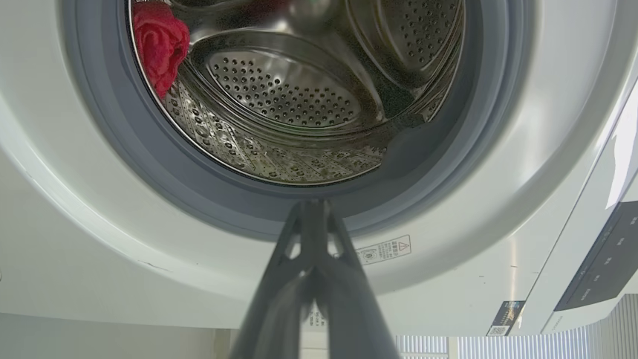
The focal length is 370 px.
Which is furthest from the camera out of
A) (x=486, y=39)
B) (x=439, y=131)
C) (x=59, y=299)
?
(x=59, y=299)

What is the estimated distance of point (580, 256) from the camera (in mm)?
355

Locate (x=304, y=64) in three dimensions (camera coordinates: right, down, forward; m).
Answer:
(-0.028, -0.209, 0.669)

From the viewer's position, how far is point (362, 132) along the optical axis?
0.736 m

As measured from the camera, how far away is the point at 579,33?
255 mm

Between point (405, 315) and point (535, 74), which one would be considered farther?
point (405, 315)

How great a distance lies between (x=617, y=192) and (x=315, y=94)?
0.508m

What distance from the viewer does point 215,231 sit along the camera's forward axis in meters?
0.375

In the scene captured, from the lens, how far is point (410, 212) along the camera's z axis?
347 mm

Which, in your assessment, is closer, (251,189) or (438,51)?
(251,189)

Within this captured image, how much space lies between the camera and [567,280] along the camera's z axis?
0.375m

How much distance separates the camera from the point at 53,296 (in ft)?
1.376

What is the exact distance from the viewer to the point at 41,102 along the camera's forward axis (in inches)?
11.88

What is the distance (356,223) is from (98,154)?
0.809 ft

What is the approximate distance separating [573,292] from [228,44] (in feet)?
2.071

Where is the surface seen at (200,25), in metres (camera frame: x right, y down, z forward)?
(-0.205, -0.266, 0.635)

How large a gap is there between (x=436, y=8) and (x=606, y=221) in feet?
1.327
